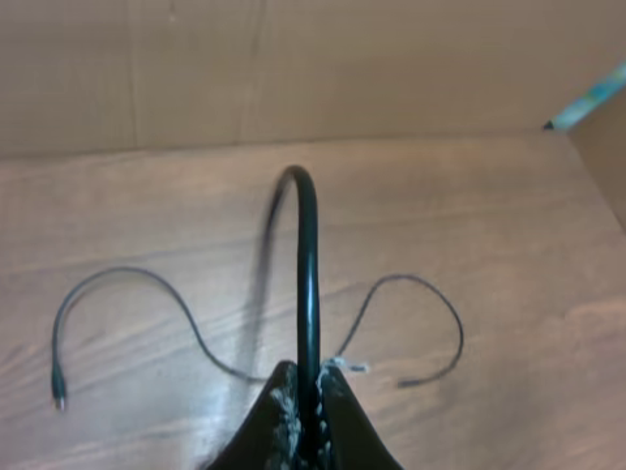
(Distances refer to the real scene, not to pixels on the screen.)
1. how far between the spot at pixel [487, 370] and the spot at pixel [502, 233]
Just about 253 millimetres.
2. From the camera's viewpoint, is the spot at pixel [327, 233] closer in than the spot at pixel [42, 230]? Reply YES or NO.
NO
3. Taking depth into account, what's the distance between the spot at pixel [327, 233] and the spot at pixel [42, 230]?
382 millimetres
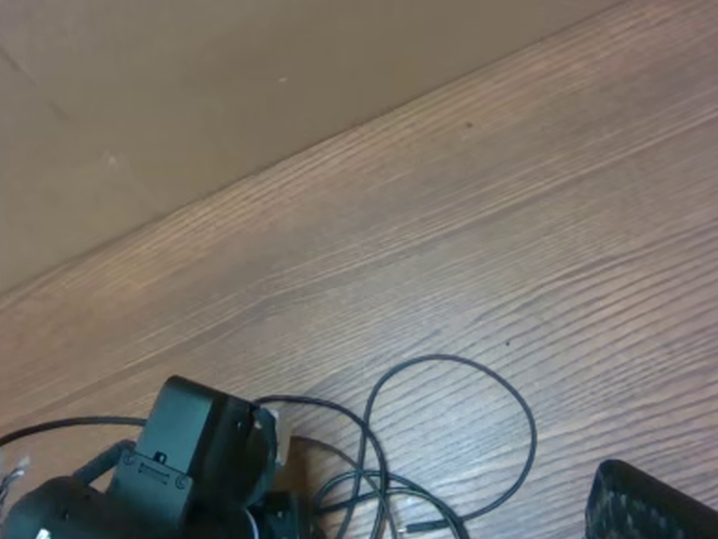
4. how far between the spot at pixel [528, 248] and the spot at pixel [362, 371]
Just about 197 millimetres.
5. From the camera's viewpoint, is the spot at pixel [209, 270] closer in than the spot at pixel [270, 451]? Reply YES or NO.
NO
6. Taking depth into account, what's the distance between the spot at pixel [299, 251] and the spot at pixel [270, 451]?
252 millimetres
